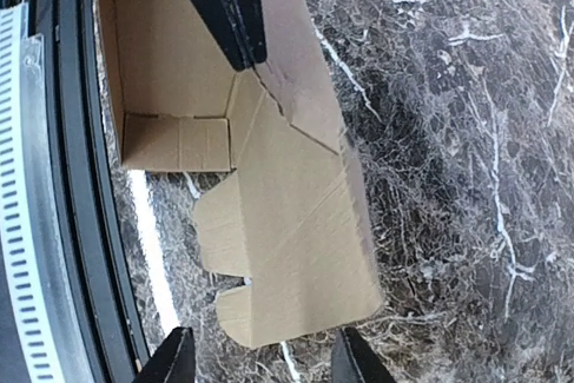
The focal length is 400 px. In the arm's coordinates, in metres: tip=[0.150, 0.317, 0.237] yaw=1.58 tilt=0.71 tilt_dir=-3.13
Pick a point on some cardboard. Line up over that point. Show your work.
Cardboard: at (176, 133)
Spot straight below the gripper: (267, 278)
Error right in the image ≈ -0.074 m
Error up in the image ≈ 0.116 m
Image right, in the arm's axes = (cos(yaw), sin(yaw)) = (cos(1.58), sin(1.58)) = (-0.009, 1.000)
Image up, in the arm's axes = (-sin(yaw), cos(yaw)) = (-1.000, -0.009)
Move = error right × image right + error up × image up = -0.074 × (-0.009, 1.000) + 0.116 × (-1.000, -0.009) = (-0.115, -0.075) m
New position = tip + move = (0.150, 0.317) + (-0.115, -0.075) = (0.035, 0.242) m
Length of the move = √((-0.115)² + (-0.075)²) = 0.137 m
Lined up already (within 0.02 m)? 0.137 ≥ 0.02, so no
